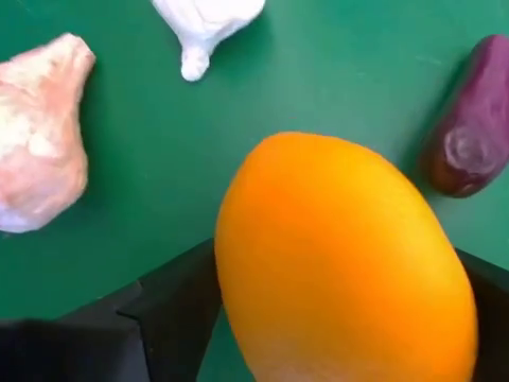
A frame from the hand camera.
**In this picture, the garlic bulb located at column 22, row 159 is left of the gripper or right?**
Confirmed: left.

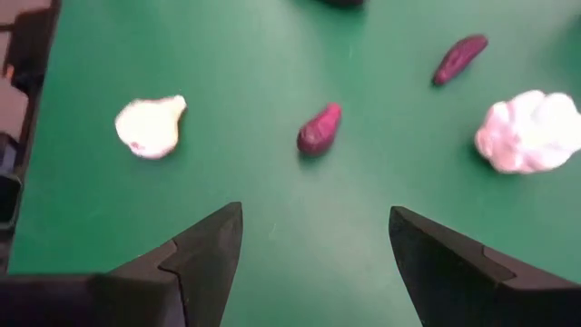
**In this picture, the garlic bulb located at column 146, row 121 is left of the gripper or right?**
Confirmed: left.

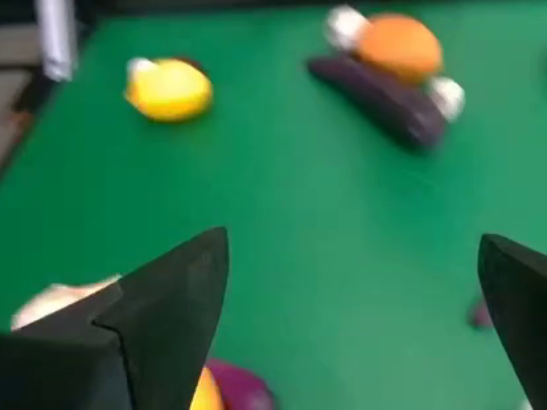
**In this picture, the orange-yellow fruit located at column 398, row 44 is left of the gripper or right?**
Confirmed: right.

